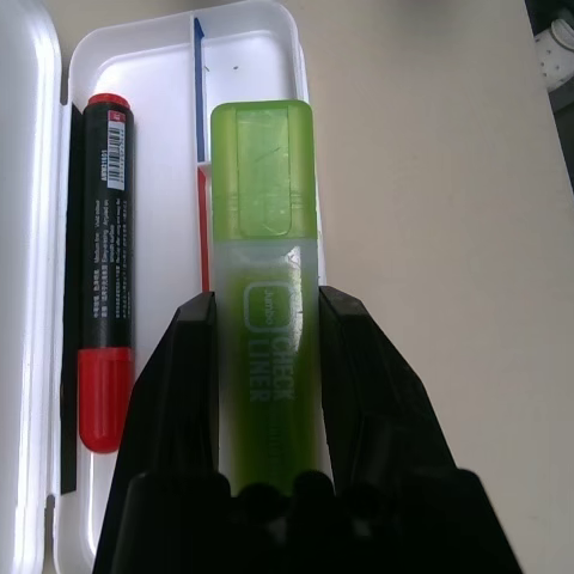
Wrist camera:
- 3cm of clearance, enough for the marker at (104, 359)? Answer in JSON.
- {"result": true}
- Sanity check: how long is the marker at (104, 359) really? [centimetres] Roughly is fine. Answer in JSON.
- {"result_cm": 12}
